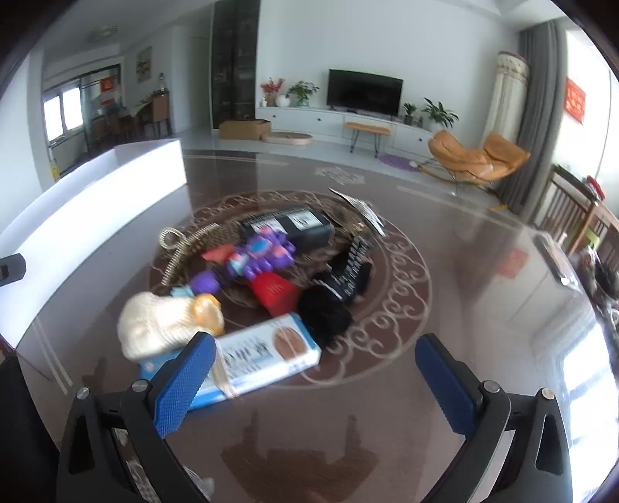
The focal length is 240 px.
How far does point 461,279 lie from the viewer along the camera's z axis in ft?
0.859

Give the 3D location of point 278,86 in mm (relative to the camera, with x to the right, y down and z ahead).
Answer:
(-442, -2287, 2389)

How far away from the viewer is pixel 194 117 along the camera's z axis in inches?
135.99

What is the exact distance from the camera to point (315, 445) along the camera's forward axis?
130 millimetres

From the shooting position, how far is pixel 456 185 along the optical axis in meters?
1.904

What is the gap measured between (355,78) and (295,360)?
293.8cm

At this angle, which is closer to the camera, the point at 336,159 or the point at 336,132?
the point at 336,159

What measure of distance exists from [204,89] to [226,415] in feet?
16.835

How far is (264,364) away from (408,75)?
2948 mm

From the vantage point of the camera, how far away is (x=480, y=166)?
1.292 meters

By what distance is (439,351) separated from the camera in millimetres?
85

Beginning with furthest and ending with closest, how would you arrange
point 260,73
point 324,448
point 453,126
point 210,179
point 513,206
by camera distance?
1. point 260,73
2. point 453,126
3. point 513,206
4. point 210,179
5. point 324,448

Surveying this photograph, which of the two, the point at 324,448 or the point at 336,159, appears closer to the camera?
the point at 324,448

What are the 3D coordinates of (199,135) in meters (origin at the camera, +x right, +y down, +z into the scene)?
(-1.759, -2.015, 2.975)

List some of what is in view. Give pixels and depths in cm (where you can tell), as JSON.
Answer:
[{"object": "black box", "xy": [290, 228]}, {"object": "black sock", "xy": [344, 279], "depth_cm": 19.8}, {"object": "blue-and-white box", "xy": [255, 360], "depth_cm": 15.2}]

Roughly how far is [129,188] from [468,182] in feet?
6.584

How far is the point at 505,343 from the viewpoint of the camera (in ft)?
0.623

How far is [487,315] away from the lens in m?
0.220
